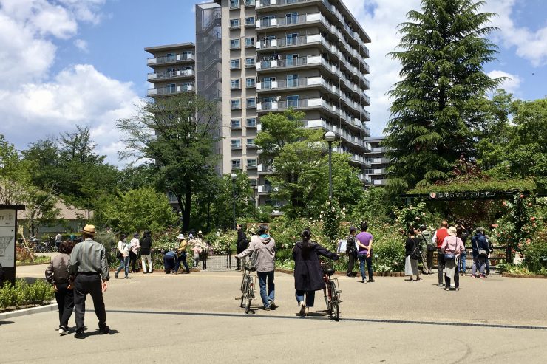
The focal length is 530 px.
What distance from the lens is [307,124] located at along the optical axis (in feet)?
228

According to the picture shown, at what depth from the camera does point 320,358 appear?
22.4ft

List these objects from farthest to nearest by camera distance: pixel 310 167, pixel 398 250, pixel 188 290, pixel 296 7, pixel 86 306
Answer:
pixel 296 7 > pixel 310 167 > pixel 398 250 > pixel 188 290 > pixel 86 306

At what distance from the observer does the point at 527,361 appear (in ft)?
21.6

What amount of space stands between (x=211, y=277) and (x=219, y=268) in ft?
16.7

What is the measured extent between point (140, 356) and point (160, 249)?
17687mm

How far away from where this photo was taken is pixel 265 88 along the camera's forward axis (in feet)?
236

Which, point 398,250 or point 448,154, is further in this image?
point 448,154

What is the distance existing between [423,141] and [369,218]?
9705mm

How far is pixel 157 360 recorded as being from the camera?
6867mm

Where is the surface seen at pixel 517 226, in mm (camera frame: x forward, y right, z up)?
(19000, 8741, -1587)

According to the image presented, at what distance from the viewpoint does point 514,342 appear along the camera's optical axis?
25.4ft

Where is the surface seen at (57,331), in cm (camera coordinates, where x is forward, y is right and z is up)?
(938, -382, -264)

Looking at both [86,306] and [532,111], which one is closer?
[86,306]

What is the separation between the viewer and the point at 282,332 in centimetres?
872

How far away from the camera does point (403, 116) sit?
37312 mm

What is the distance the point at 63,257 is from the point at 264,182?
6377 cm

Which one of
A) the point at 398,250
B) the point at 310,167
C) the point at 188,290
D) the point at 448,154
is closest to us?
the point at 188,290

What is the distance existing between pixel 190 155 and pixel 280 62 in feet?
80.4

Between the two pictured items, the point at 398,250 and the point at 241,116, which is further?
the point at 241,116

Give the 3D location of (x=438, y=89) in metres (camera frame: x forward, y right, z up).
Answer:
(36.00, 11.20, 6.26)

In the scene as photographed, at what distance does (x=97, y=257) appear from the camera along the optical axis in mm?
8742

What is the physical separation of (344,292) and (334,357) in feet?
24.6
